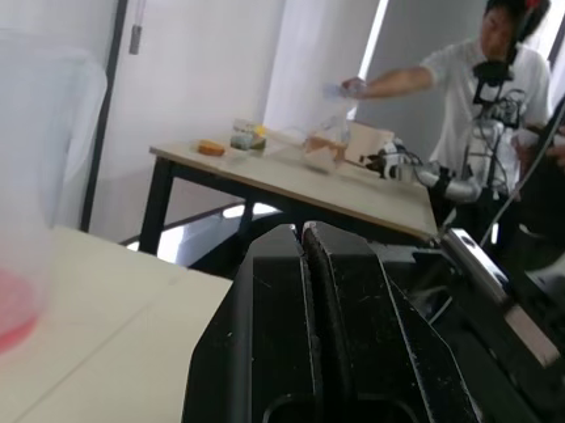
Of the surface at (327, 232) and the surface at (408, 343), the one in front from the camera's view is the surface at (408, 343).
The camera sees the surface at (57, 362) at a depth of 43.3 centimeters.
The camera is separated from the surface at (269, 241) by 8.3 centimeters.
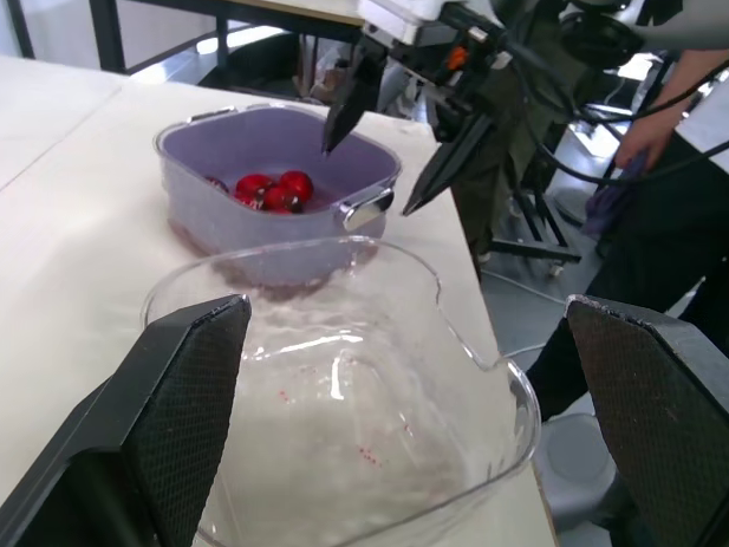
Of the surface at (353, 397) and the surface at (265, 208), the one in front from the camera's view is the surface at (353, 397).
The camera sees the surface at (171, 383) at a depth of 6.4 centimeters.
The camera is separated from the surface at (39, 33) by 106.0 centimeters.
